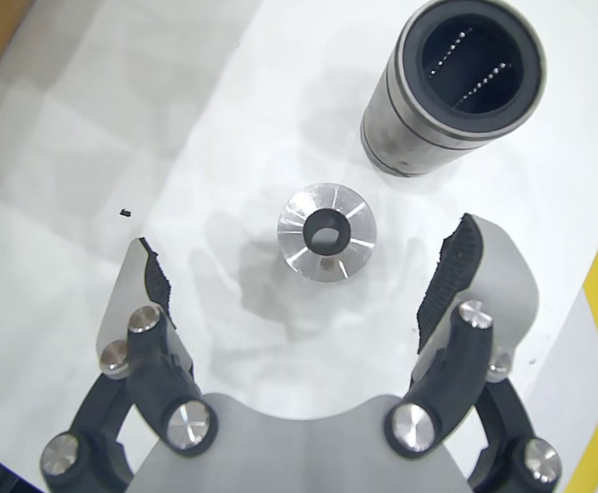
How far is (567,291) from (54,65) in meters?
0.33

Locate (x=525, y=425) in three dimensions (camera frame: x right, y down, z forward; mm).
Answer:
(56, 45, 71)

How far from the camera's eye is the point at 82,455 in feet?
0.22

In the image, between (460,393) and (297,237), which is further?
(297,237)

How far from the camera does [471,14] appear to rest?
0.285ft

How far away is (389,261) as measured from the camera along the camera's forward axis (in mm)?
162

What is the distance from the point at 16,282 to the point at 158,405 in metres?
0.17

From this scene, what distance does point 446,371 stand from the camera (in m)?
0.07

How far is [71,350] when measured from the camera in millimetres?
174

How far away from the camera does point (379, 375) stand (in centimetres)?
16.5

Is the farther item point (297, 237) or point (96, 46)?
point (96, 46)

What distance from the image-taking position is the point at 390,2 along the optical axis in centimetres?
15.4

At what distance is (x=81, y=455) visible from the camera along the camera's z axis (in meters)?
0.07

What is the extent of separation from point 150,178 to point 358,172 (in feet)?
0.38

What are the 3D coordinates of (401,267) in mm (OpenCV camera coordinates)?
(54, 12, 161)

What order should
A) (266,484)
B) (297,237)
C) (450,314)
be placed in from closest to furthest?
1. (266,484)
2. (450,314)
3. (297,237)

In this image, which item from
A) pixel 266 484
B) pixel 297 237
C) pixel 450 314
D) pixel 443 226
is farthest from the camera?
pixel 443 226

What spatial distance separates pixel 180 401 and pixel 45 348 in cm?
16.4

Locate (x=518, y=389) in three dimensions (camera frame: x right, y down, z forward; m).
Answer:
(0.122, 0.081, 0.161)

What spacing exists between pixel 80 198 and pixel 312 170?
0.13 m

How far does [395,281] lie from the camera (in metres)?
0.16

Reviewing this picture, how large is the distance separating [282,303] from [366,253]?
0.07 m

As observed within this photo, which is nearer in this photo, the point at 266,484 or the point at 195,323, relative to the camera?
the point at 266,484
